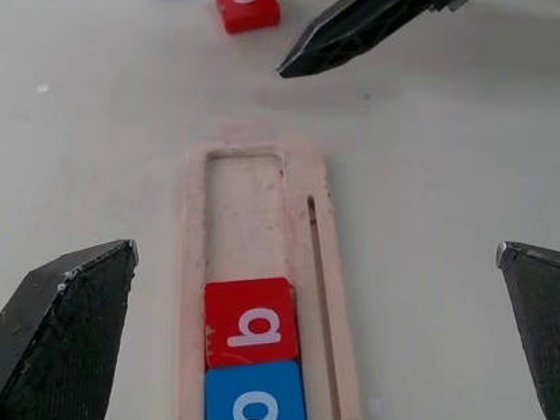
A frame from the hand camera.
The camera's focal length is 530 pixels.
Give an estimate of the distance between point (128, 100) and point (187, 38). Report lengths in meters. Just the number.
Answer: 0.051
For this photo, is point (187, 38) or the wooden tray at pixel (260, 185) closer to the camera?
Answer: wooden tray at pixel (260, 185)
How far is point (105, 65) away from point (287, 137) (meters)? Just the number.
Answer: 0.101
